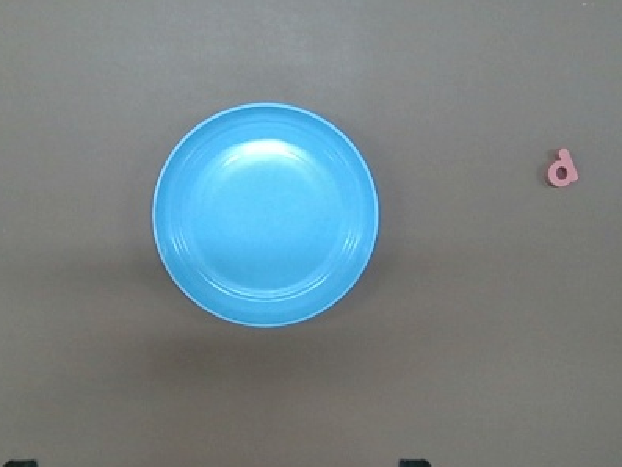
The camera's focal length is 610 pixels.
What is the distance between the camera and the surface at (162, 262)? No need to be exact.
55 centimetres
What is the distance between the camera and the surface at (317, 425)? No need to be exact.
59 centimetres
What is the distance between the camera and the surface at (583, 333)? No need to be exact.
61 centimetres
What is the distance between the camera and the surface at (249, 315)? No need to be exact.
55 centimetres
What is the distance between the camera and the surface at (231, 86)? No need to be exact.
54 centimetres
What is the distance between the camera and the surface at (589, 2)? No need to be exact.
56 centimetres
